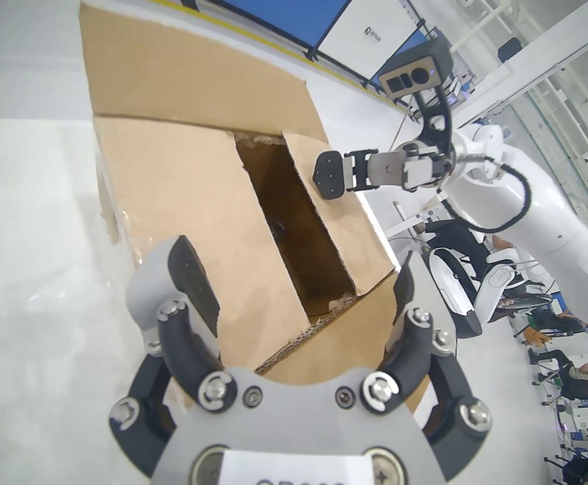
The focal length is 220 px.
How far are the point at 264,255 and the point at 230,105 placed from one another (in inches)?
7.20

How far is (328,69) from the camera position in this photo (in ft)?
9.074

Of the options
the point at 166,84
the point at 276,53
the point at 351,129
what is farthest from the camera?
the point at 351,129

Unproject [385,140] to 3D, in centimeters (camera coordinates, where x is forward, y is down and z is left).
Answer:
(306.5, -144.2, -122.9)

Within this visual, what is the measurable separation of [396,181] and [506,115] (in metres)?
7.101

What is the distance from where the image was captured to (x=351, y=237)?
0.956 feet

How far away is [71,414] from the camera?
0.194 meters

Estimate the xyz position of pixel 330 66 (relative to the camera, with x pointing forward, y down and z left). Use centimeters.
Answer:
(285.4, -236.2, -43.0)

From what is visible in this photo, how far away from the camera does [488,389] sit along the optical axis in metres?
2.107

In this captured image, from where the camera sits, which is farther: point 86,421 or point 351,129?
point 351,129

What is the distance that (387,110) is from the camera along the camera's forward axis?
147.46 inches

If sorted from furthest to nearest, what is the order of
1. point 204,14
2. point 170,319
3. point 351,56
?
1. point 351,56
2. point 204,14
3. point 170,319

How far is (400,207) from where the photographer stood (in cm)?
242.6

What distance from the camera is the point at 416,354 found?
2.77 inches

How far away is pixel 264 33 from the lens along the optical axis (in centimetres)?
210.2

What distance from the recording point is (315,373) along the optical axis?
186mm

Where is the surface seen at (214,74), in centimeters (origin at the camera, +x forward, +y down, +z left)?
(24.6, -19.5, 9.8)

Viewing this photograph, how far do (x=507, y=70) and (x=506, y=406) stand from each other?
579.7cm

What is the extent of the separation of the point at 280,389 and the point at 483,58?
664.7cm

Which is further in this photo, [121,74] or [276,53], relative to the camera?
[276,53]

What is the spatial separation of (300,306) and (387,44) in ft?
13.330

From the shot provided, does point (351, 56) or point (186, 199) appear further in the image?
point (351, 56)

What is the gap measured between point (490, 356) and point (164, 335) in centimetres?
358.6
